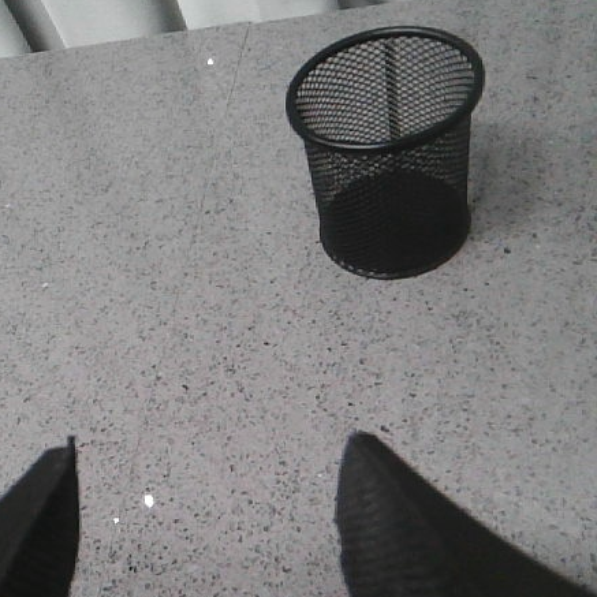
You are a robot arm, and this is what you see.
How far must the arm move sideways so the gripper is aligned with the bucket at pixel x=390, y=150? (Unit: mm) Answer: 79 millimetres to the right
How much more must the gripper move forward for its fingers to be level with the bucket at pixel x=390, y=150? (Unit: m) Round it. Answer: around 0.19 metres
